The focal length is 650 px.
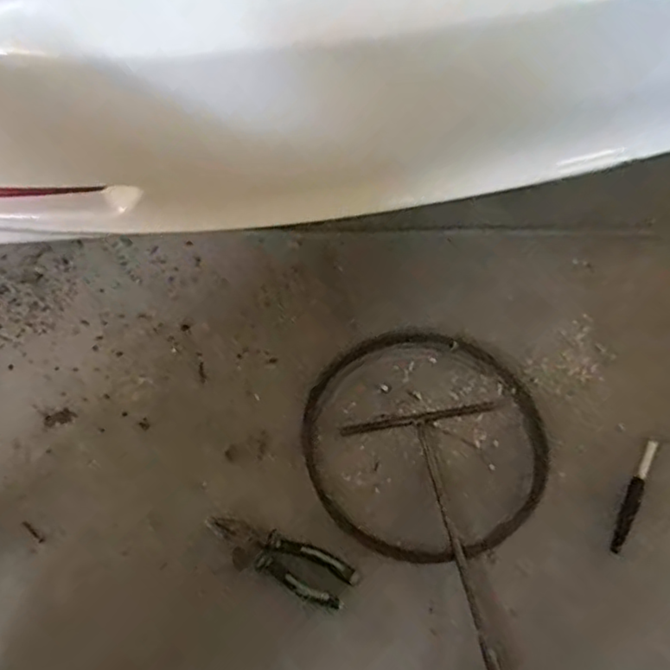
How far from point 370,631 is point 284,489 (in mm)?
174

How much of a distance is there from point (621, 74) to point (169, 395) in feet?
1.892

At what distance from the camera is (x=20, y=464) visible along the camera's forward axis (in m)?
0.753

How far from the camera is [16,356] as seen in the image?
0.827 m

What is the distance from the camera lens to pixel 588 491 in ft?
2.561

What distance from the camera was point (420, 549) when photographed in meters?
0.730

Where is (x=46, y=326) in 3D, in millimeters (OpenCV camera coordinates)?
(-386, -12, 850)

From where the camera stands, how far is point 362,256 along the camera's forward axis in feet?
2.940

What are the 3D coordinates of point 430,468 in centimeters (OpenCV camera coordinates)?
(11.3, 16.0, 78.9)

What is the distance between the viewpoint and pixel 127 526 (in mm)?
709

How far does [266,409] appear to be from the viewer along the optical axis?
789mm

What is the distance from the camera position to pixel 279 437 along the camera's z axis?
0.772 metres

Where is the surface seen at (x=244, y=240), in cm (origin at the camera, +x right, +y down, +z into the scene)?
(-13.0, -13.4, 92.4)

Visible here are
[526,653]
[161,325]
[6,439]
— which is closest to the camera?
[526,653]

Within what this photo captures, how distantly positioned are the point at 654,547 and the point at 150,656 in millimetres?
559

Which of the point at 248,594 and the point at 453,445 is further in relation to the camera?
the point at 453,445

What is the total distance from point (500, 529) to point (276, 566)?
10.12 inches

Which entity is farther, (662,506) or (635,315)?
(635,315)

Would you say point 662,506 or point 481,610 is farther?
point 662,506

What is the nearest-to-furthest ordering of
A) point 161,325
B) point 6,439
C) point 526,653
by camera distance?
point 526,653 → point 6,439 → point 161,325

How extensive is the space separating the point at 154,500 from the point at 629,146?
1.938 ft

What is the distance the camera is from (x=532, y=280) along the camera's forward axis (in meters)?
0.929

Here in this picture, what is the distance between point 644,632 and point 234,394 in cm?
51.7
